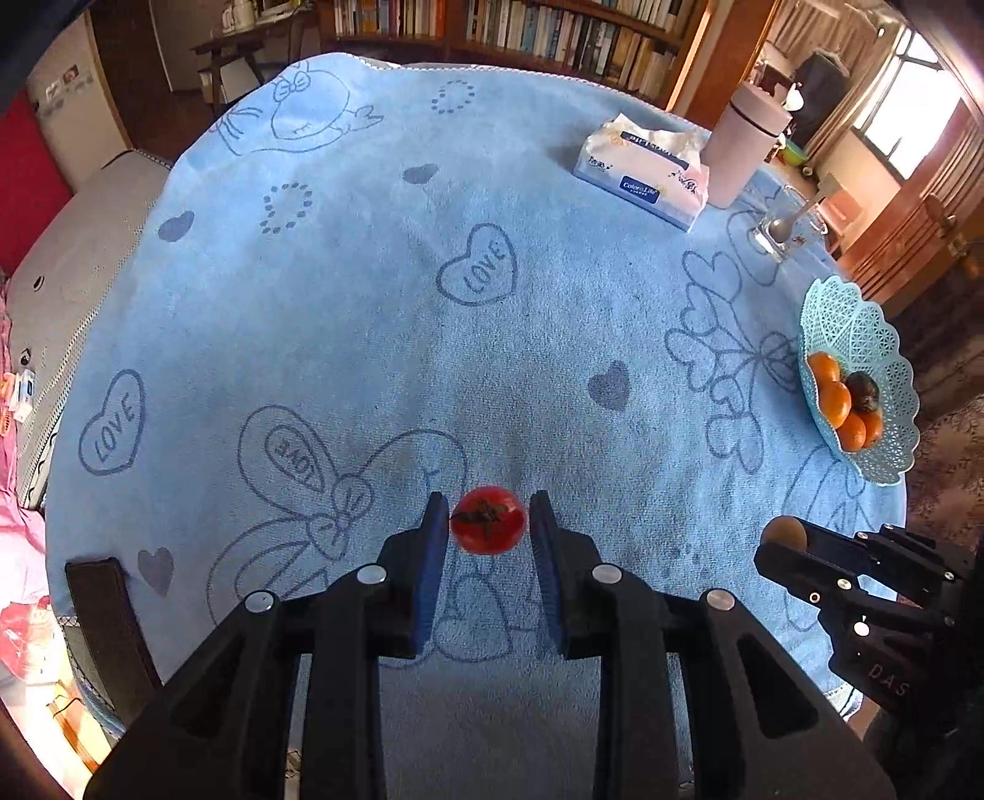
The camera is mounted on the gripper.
Would a sleeve tailored to the small red tomato at (x=490, y=517) be too loose on the tissue pack? Answer: no
After turning this image 90 degrees to the right, is the tissue pack in the top or bottom half? Answer: bottom
Turning the picture a quarter turn clockwise, is the tissue pack then below or above the small red tomato at (x=490, y=517)? Answer: below
Suppose the wrist-camera picture is spun 180 degrees. Of the small red tomato at (x=490, y=517) or the tissue pack, which ends up closer to the image's bottom? Answer: the tissue pack
Holding which one near the lens would let the robot see less of the scene, the small red tomato at (x=490, y=517) or the tissue pack? Answer: the tissue pack
